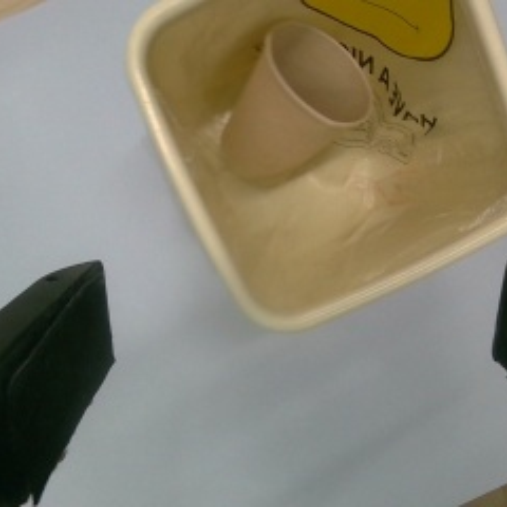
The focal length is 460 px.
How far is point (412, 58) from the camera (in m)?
0.236
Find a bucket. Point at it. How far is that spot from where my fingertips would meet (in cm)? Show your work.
Where the fingertips would meet: at (297, 284), depth ≈ 11.4 cm
Bucket: at (275, 303), depth ≈ 22.1 cm
Forward = object depth − fingertip depth = 22.1 − 11.4 = 10.7 cm
Right of the fingertips ≈ -0.1 cm
Down from the fingertips ≈ 1.6 cm
Total distance = √(forward² + right² + down²) = √(10.7² + (-0.1)² + 1.6²) = 10.8 cm
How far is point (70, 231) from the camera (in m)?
0.336
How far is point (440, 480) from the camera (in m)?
0.387
